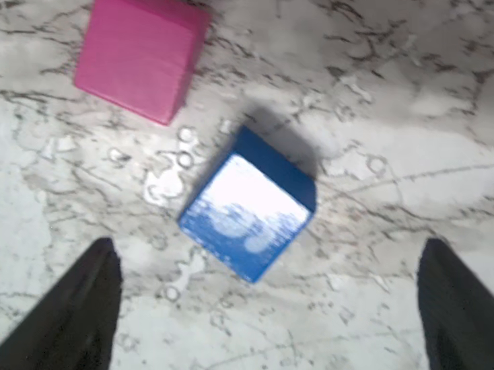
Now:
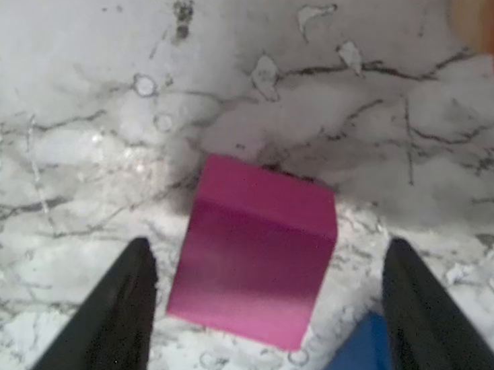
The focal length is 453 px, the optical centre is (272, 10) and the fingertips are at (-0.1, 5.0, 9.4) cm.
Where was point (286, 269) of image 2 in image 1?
[164, 55]
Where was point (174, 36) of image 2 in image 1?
out of view
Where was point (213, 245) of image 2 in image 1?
[110, 33]
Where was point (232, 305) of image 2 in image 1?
[123, 79]
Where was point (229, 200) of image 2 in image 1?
out of view
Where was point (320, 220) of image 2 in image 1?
[192, 22]
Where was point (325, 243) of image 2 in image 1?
[197, 40]
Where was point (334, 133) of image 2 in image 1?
out of view
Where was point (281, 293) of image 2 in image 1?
[160, 72]
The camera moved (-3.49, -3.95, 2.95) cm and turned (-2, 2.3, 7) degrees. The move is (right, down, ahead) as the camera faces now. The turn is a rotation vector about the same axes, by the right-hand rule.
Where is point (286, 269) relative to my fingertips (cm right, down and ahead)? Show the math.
In image 1: (164, 55)
Lens distortion: small
Without the rotation = (164, 55) rotated by (2, -2.3, -7) degrees = (150, 54)
Disparity in y = 54 - 269 = -215 px
Pixels from centre = 54 - 10 = 44 px
Depth = (focal length × move down - pixels from centre × move ahead) / disparity = (453 × (-3.95) - 44 × 2.95) / (-215) = (-1789.35 - 129.8) / (-215) = -1919.15 / (-215) = 8.9 cm
Right of the camera ≈ 0.3 cm
Down from the camera ≈ 4.8 cm
From the fingertips = (right, down, depth) - fingertips = (0.3, 4.8, 8.9) - (-0.1, 5.0, 9.4) = (0.4, -0.2, -0.5) cm
Is that point where the fingertips would close? yes
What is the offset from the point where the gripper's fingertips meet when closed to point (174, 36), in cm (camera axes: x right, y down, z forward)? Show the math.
In image 1: out of view, so can't triangulate
Depth by eye ≈ 9.7 cm
Right of the camera = (x - centre x) × depth / focal length = (174 - 272) × 9.7 / 453 = -2.1 cm
Down from the camera = (y - centre y) × depth / focal length = (36 - 10) × 9.7 / 453 = 0.6 cm
From the fingertips = (right, down, depth) - fingertips = (-2.1, 0.6, 9.7) - (-0.1, 5.0, 9.4) = (-2.0, -4.4, 0.3) cm
Is that point where the fingertips would close? no
